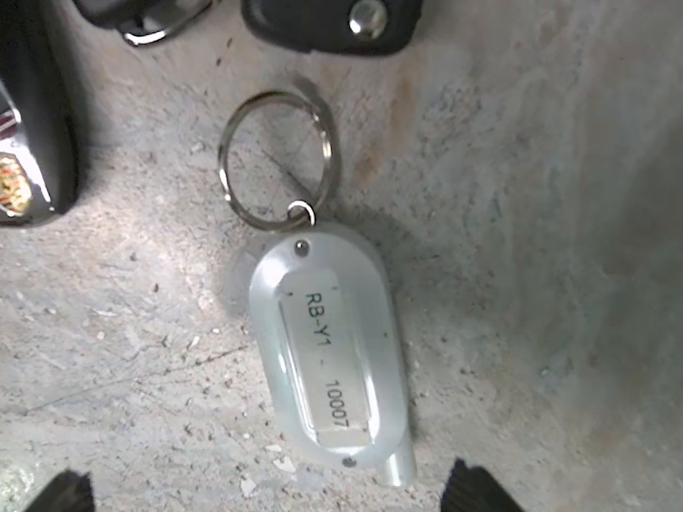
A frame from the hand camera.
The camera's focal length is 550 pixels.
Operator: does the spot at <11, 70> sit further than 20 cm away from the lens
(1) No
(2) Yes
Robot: (1)
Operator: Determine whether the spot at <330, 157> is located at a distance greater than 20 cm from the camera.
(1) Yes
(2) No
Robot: (2)
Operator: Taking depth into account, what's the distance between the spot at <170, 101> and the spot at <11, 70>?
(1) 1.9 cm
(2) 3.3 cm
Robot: (2)
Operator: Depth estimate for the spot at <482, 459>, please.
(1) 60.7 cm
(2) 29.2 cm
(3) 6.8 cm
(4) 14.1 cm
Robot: (4)
